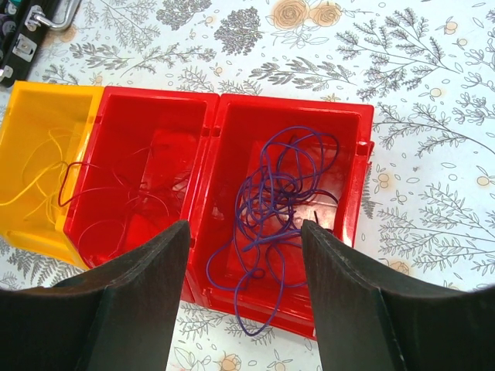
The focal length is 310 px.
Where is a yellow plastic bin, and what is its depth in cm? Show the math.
Pixel: (49, 120)
Opposite edges: (38, 252), (54, 85)
Size in the image = √((54 − 38)² + (252 − 85)²) = 168 px
True size ≈ 17.7 cm
Depth = focal length × true size / size in the image = 310 × 17.7 / 168 = 32.7 cm
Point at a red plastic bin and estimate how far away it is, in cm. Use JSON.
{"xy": [147, 150], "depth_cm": 34.1}
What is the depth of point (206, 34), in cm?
36.2
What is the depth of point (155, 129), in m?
0.342
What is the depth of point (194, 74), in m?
0.356
